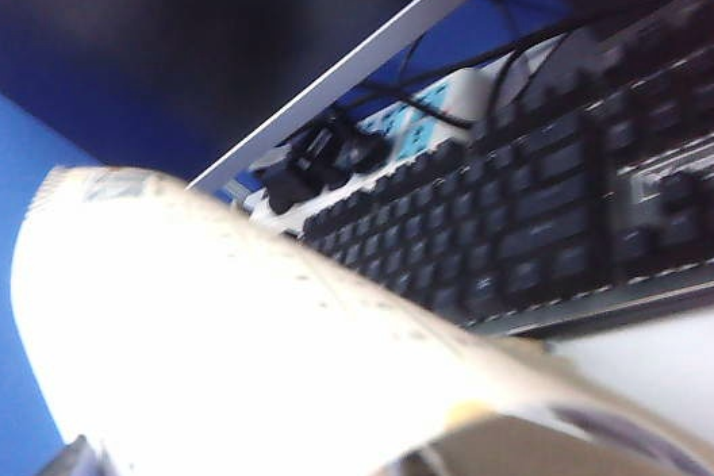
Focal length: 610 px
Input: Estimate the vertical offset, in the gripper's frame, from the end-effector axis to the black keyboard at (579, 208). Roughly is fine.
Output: You'd move 0.07 meters down.
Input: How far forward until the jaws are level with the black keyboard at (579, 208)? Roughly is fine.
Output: Estimated 0.18 meters.
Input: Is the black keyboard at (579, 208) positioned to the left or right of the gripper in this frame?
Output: I'd say right.
